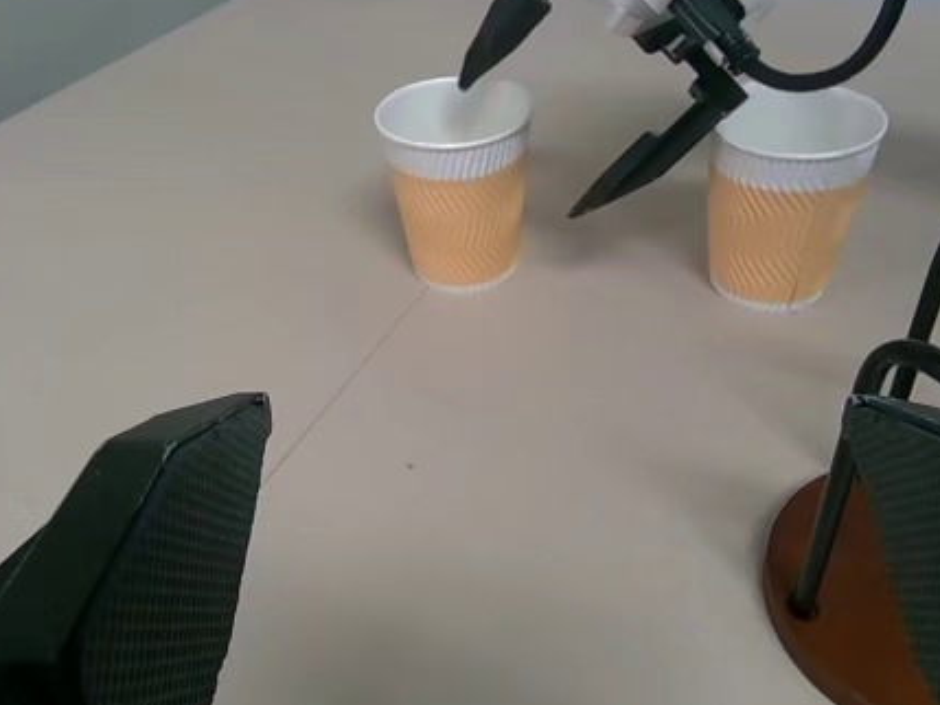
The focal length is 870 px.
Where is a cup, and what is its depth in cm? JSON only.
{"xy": [456, 145], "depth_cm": 36.1}
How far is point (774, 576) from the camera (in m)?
0.277
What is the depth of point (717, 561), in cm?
29.3
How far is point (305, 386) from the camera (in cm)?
37.8
